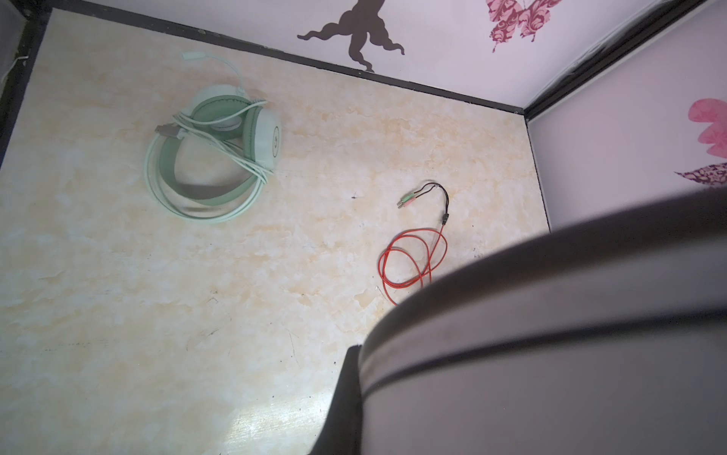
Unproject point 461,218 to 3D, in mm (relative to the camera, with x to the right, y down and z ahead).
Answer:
(228, 4, 620)

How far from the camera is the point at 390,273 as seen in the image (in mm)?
525

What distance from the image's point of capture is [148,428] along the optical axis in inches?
13.92

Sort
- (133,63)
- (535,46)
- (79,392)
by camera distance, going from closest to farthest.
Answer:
(79,392) < (133,63) < (535,46)

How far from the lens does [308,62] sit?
23.53 inches

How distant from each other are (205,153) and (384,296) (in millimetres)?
422

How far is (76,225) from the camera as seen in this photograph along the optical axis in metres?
0.380

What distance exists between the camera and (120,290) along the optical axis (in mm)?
378

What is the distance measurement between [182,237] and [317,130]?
0.315 meters

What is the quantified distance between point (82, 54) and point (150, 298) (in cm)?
41.3

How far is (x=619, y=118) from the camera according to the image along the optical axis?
628 mm

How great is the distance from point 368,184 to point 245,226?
25.6 cm

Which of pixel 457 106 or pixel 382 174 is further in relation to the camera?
pixel 457 106

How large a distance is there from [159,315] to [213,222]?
0.488ft

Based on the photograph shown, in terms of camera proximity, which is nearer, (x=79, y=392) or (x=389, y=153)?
(x=79, y=392)

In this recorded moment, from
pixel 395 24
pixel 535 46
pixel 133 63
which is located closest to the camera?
pixel 133 63

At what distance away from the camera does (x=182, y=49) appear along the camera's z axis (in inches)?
19.50

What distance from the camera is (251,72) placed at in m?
0.532

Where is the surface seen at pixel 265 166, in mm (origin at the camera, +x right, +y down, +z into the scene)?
(-174, -79, 435)

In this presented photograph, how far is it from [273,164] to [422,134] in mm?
379

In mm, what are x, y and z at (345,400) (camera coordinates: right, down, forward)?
(-6, 49, 73)

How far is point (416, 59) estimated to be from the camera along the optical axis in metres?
0.646

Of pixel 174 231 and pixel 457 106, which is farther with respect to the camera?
pixel 457 106
